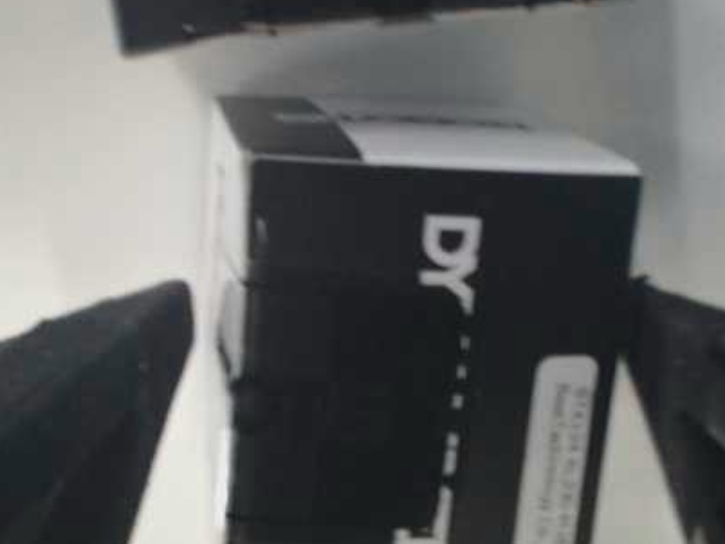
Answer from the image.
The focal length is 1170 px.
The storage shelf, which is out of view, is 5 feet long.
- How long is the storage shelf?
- The storage shelf is 5 feet long.
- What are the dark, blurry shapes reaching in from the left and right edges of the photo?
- Gripper fingers
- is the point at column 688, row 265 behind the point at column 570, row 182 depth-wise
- Yes
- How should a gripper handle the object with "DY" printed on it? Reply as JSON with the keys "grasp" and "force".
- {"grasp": "close the fingers on two opposite sides", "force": "gentle, to avoid crushing it"}
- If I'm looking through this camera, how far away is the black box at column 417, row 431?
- About 0.140 meters
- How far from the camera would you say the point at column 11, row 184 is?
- About 0.173 meters
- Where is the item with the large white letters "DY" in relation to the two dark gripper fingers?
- It is between the two gripper fingers.
